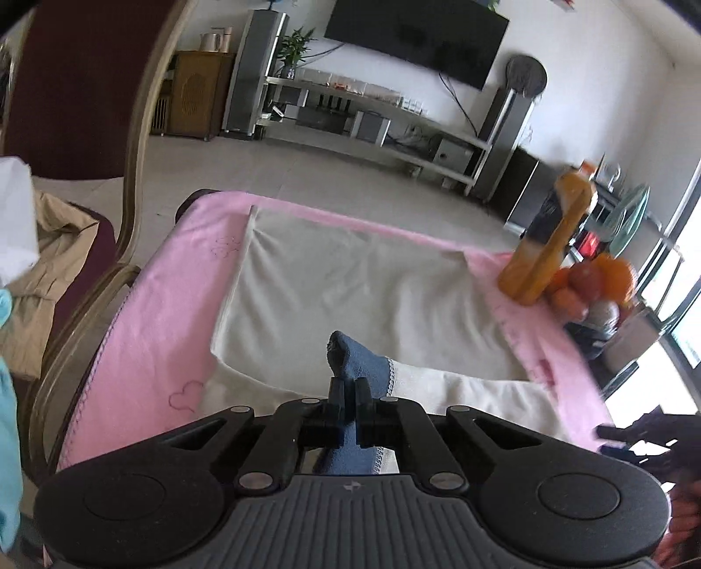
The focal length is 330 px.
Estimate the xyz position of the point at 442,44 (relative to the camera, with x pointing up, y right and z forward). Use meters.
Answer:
(1.854, 0.631, 1.659)

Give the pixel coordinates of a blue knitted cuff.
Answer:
[357,357]

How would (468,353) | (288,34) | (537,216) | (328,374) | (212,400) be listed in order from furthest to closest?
(288,34) > (537,216) > (468,353) > (328,374) > (212,400)

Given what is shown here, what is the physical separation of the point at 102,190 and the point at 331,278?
143.7 centimetres

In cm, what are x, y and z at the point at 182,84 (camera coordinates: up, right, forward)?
(146.1, -110.7, 153.3)

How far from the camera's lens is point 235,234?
46.4 centimetres

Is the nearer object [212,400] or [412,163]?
[212,400]

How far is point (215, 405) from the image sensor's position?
26.0 centimetres

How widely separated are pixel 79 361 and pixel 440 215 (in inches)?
78.04

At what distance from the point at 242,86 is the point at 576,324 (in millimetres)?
2258

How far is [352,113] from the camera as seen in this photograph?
6.526 ft

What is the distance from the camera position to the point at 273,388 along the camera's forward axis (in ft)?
0.956

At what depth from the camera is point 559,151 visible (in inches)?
83.99

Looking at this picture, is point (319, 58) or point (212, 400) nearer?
point (212, 400)

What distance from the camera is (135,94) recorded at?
11.17 inches

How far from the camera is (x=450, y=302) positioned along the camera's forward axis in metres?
0.497

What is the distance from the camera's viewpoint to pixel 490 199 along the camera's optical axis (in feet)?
7.670

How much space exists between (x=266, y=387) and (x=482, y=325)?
1.120 ft
